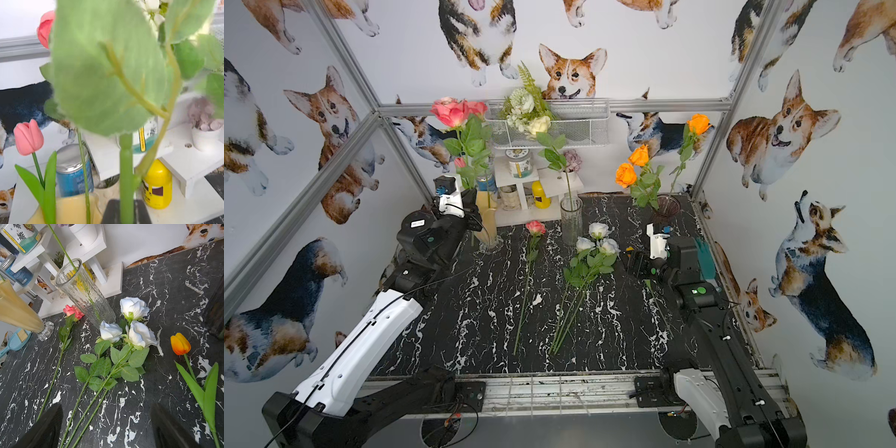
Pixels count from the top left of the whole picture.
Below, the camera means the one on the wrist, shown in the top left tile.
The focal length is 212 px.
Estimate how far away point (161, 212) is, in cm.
52.5
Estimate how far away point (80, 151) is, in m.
0.369
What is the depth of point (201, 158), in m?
0.465
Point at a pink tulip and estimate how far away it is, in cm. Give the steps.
Location: (28, 136)
Opposite edges: (23, 122), (33, 152)
Span in pixels = √((33 - 23)² + (152 - 122)²) = 32 px
True span ≈ 4.2 cm
Distance from the camera = focal length × true span / span in pixels = 212 × 4.2 / 32 = 27.8 cm
